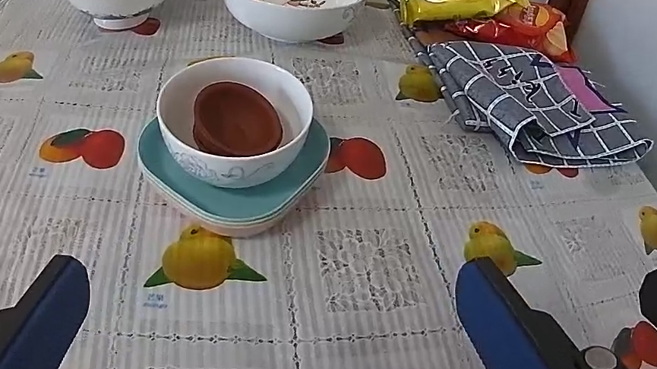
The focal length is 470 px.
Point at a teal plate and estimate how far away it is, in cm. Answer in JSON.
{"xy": [252, 204], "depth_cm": 34.0}
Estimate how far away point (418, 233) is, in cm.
37.8
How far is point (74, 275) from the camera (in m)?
0.103
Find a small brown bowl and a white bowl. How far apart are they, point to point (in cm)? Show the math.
Small brown bowl: pixel (235, 118), depth ≈ 37.0 cm
White bowl: pixel (282, 87), depth ≈ 39.7 cm
Difference in the image plane ≈ 4.6 cm
Depth difference = 39.7 − 37.0 = 2.7 cm
Total distance = √(difference in the image plane² + depth difference²) = √(4.6² + 2.7²) = 5.3 cm
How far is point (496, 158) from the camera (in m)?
0.455
